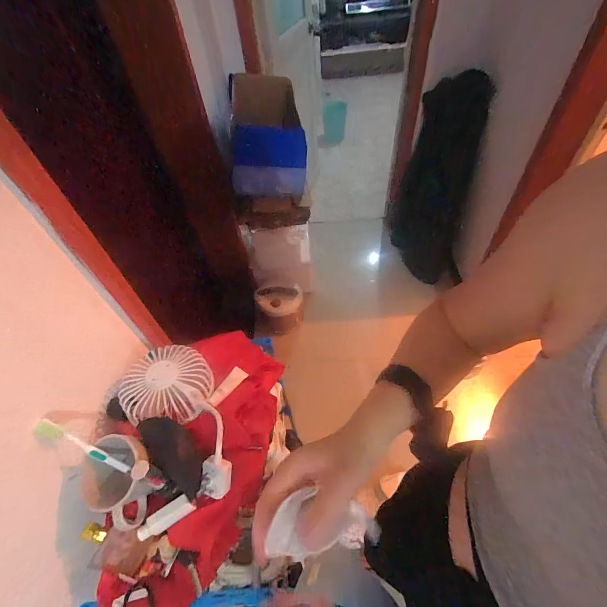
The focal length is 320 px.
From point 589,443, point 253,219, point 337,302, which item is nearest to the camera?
point 589,443

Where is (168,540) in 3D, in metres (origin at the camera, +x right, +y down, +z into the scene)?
(-0.185, 0.324, 0.439)

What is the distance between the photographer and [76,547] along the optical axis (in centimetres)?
46.0

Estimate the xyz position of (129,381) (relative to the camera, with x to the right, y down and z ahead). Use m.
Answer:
(-0.282, 0.127, 0.524)

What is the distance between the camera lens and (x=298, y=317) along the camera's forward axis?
69.61 inches

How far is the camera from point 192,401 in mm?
525

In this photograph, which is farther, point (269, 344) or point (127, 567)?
point (269, 344)

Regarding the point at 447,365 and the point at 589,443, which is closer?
the point at 589,443

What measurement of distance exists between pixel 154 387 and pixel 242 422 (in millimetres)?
153

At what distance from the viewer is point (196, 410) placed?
52.6 centimetres

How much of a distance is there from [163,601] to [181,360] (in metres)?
0.319

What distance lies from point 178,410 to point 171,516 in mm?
143

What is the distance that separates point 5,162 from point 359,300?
6.309ft

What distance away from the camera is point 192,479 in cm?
46.7

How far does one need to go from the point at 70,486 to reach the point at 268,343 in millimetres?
380

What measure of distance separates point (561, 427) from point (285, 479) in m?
0.214

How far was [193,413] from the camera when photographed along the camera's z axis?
0.522m

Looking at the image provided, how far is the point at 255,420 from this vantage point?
1.651ft

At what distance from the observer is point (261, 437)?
19.51 inches

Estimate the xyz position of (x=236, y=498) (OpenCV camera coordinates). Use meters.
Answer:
(-0.099, 0.286, 0.472)

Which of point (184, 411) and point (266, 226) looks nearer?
point (184, 411)

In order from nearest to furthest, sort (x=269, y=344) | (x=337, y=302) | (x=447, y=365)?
(x=447, y=365), (x=269, y=344), (x=337, y=302)

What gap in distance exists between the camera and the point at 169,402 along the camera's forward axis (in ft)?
1.683
